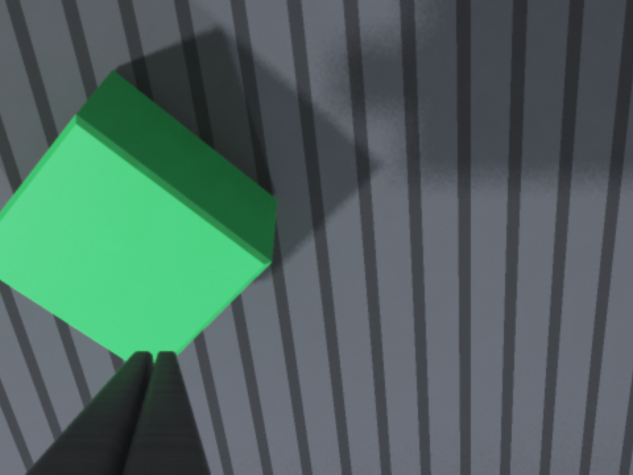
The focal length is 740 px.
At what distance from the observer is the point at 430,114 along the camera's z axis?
18.1 centimetres

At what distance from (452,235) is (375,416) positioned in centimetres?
6.6

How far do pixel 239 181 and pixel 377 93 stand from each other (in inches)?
1.58

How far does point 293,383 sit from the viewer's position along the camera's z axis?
22.2 cm

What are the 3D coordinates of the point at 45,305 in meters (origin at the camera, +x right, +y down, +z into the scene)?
(-0.062, 0.016, 0.167)

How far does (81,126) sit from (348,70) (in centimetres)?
6.4

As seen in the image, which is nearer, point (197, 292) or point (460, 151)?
point (197, 292)

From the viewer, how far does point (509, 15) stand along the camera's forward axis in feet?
0.557

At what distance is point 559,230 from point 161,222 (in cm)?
10.6

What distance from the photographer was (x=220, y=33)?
0.562 ft

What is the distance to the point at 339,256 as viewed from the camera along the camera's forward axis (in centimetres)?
20.1

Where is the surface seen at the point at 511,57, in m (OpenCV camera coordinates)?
(0.046, -0.042, 0.175)

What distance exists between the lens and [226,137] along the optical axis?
18.4 centimetres

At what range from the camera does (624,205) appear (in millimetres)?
194

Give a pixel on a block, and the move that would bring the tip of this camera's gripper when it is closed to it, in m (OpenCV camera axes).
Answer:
[131,227], offset (-0.011, -0.026, 0.024)

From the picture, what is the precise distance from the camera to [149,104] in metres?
0.175
